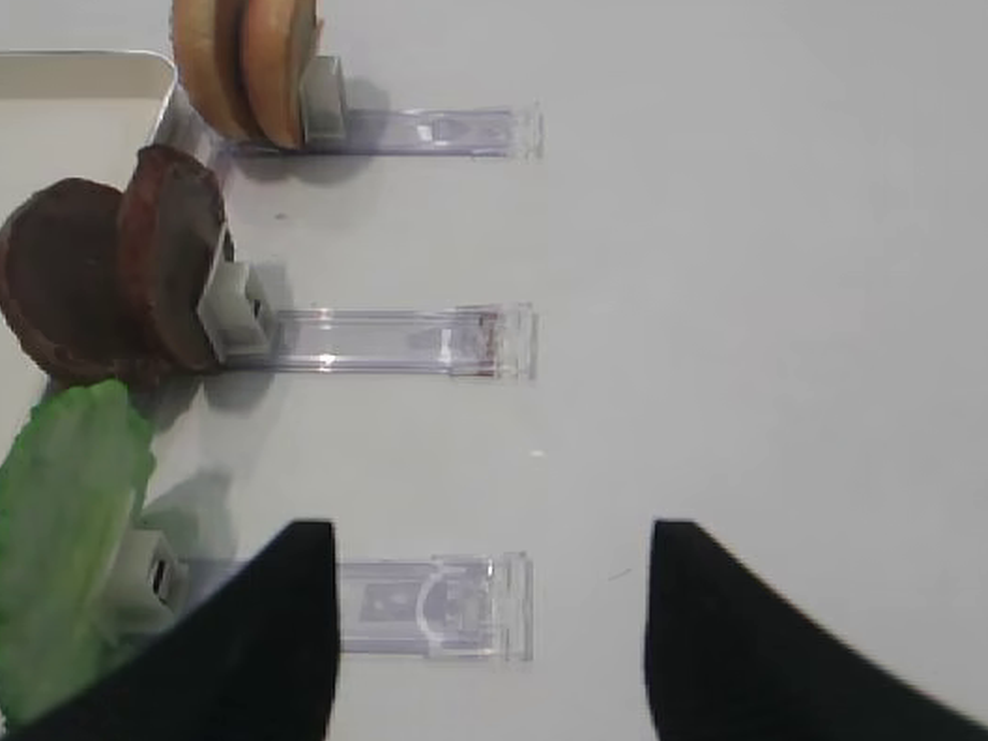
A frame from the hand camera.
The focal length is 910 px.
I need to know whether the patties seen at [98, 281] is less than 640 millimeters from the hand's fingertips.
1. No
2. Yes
2. Yes
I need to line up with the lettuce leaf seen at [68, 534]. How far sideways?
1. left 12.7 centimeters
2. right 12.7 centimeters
1. left 12.7 centimeters
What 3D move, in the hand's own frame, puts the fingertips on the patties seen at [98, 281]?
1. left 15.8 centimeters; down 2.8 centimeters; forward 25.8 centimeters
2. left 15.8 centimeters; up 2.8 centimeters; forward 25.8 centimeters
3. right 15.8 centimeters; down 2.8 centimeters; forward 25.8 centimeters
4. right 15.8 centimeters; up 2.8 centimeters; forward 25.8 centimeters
1. left 15.8 centimeters; down 2.8 centimeters; forward 25.8 centimeters
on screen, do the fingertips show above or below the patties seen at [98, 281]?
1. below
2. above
1. below
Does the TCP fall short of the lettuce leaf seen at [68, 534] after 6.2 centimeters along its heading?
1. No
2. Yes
2. Yes
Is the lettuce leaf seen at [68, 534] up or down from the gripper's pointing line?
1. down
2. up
1. down
